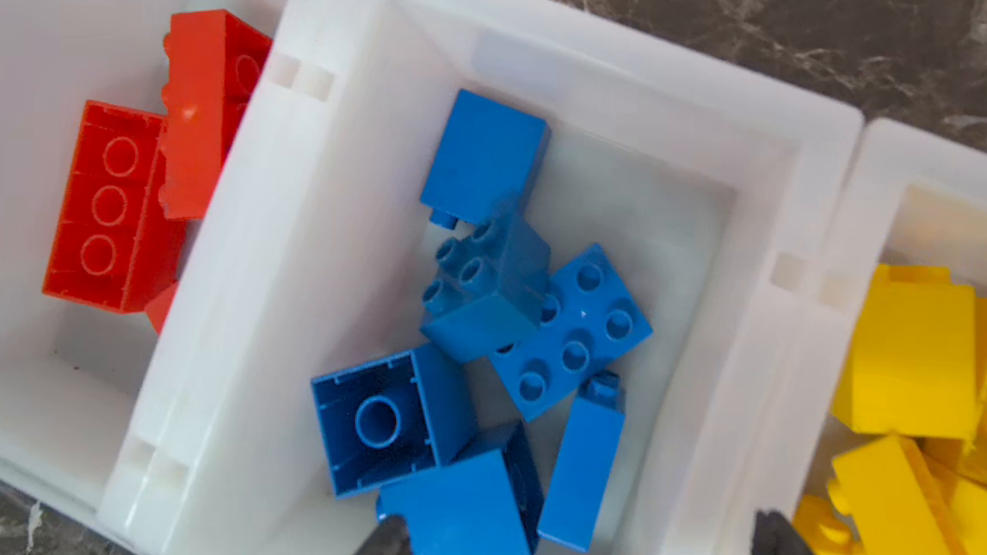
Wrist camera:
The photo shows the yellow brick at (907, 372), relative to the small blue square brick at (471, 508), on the right.
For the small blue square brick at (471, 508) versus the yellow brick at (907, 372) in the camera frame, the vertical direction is down.
